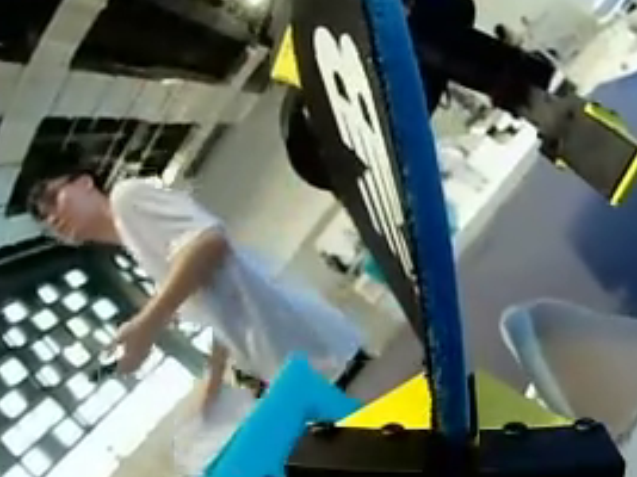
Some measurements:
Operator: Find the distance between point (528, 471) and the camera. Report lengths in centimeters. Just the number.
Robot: 6.6
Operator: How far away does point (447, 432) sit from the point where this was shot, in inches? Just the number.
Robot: 3.3
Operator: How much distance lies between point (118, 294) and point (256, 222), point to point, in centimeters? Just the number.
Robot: 240.2
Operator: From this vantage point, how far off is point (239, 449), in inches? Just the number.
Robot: 19.1
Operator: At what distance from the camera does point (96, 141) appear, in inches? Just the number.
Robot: 246.1
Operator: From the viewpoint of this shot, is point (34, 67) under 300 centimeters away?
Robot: no
